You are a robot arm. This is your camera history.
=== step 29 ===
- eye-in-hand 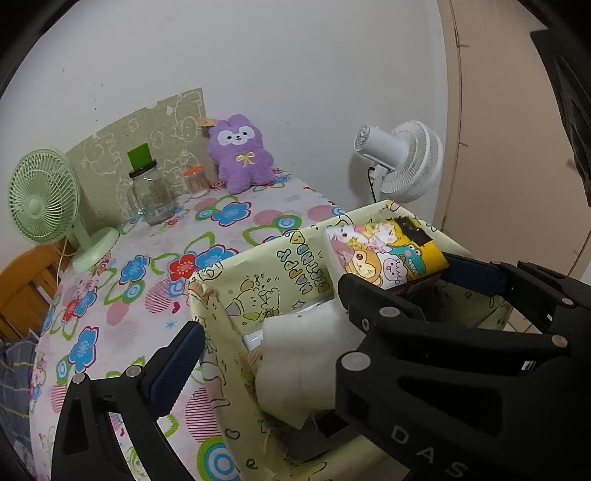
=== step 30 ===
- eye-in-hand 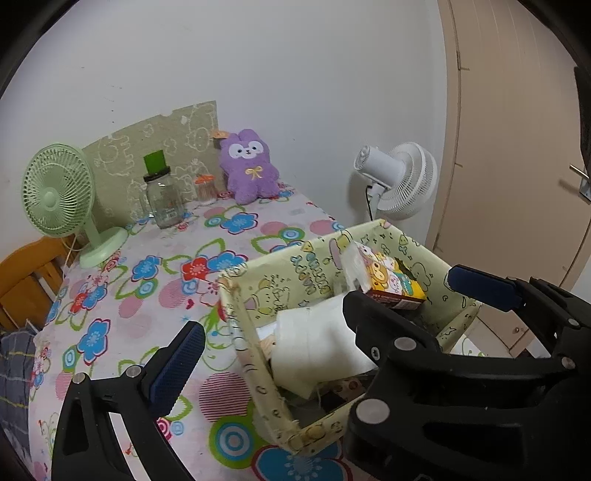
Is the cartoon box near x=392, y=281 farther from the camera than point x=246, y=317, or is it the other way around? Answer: Point x=246, y=317 is deeper.
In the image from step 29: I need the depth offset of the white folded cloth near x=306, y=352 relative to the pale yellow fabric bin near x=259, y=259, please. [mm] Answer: -42 millimetres.
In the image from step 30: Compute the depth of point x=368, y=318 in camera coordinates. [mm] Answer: 86 millimetres or so.
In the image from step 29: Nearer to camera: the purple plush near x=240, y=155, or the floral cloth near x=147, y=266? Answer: The floral cloth is the nearer one.
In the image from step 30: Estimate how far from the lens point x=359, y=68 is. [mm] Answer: Close to 569 millimetres.
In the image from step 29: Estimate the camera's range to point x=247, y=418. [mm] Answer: Depth: 93 millimetres.
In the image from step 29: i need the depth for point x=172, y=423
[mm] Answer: Its depth is about 149 millimetres.
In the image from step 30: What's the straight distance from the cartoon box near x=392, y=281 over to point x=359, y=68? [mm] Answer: They're about 806 millimetres apart.
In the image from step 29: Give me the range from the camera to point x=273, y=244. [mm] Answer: Somewhere near 170 millimetres.
